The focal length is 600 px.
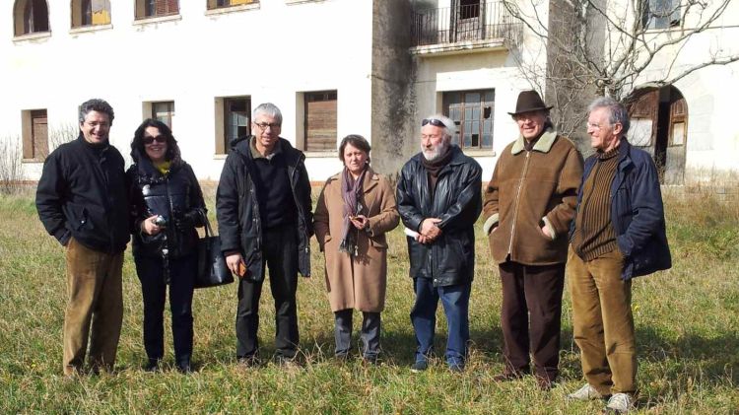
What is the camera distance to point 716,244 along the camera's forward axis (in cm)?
870

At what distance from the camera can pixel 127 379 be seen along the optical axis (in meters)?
4.12

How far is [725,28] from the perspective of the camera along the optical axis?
44.7ft

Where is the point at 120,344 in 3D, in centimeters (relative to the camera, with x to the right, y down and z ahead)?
(-205, 113, 494)

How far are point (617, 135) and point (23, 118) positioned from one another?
70.7ft

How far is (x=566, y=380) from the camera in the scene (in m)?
4.18

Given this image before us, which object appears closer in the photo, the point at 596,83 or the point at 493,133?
the point at 596,83

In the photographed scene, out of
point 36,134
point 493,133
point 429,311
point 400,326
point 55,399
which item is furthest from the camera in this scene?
point 36,134

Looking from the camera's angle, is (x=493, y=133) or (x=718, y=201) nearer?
(x=718, y=201)

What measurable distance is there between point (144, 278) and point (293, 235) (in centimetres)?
110

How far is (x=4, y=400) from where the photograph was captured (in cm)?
377

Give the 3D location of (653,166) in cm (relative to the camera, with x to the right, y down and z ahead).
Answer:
(163, -24, 343)

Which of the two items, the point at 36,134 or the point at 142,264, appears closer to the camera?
the point at 142,264

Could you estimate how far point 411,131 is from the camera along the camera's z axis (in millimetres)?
16812

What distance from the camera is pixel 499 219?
417cm

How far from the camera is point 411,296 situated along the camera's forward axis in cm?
650

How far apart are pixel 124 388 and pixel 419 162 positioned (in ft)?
8.40

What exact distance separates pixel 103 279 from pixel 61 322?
70.1 inches

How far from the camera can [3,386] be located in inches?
158

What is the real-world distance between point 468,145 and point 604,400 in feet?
42.7

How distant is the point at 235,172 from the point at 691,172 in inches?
514

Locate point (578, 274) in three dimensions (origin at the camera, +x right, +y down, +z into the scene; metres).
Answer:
(1.31, 0.42, 3.75)

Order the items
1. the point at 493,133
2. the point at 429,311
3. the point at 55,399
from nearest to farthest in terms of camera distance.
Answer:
1. the point at 55,399
2. the point at 429,311
3. the point at 493,133
